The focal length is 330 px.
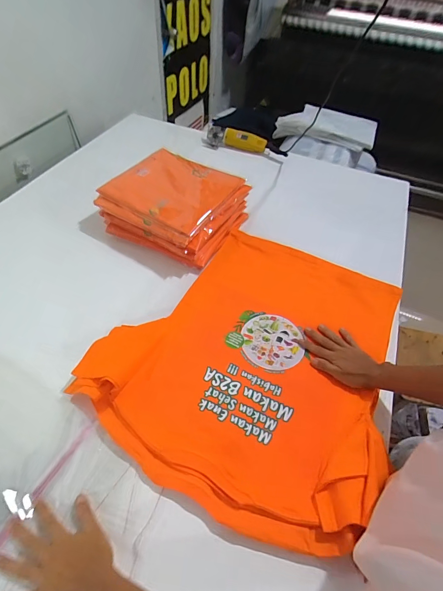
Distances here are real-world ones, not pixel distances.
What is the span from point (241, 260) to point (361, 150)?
2.873ft

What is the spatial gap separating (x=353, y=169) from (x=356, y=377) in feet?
3.471

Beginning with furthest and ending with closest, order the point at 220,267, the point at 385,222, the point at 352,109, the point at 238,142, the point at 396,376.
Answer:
the point at 385,222, the point at 352,109, the point at 238,142, the point at 220,267, the point at 396,376

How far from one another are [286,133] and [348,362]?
109.4 cm

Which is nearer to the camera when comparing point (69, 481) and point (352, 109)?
point (69, 481)

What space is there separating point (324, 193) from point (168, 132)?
2.443ft

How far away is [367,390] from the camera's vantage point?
671mm

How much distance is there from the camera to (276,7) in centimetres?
200.0

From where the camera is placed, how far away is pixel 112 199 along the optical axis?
0.933 m

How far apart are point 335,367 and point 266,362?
14.7cm

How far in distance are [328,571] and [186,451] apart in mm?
280

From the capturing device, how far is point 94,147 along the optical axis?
1274 millimetres

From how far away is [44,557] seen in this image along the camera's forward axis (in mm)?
497

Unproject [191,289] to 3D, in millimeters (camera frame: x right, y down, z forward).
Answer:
(-75, -15, 829)

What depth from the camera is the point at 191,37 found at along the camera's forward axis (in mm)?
2043

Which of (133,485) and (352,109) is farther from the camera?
(352,109)

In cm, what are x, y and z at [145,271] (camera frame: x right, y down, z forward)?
(-21.3, -6.8, 92.1)

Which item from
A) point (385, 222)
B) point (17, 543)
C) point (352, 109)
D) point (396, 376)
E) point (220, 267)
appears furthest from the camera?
point (385, 222)

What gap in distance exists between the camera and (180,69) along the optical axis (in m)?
2.141

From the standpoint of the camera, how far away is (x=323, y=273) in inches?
35.49

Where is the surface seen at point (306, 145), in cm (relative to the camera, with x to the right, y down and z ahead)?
(34.0, -60.1, 131.5)

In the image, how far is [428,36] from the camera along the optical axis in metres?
1.841

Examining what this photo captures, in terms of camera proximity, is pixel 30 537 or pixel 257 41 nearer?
pixel 30 537
